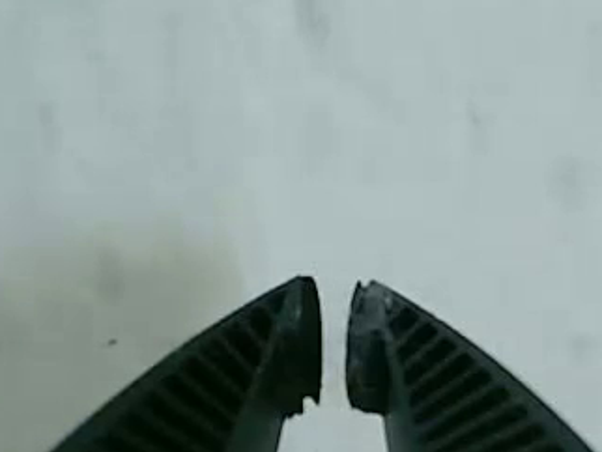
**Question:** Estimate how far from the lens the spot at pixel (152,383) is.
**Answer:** 10.7cm

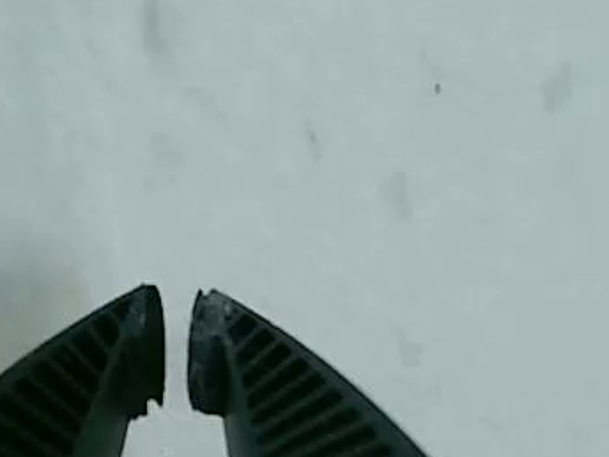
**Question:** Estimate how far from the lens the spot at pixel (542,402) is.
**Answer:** 19.5cm

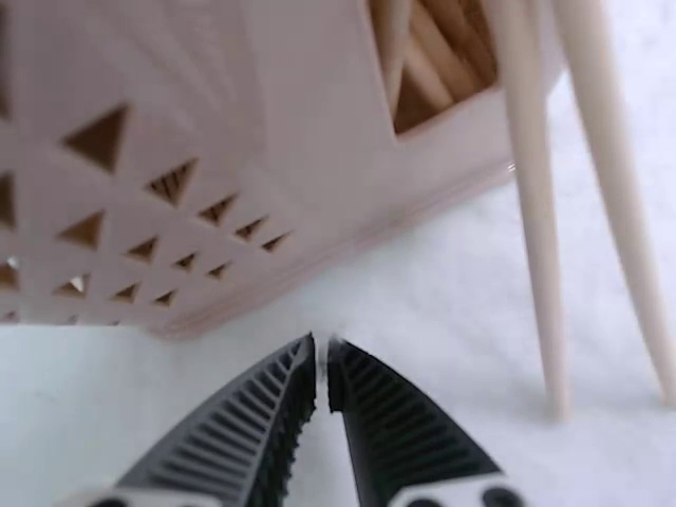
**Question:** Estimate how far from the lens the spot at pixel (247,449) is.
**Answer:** 8.8cm

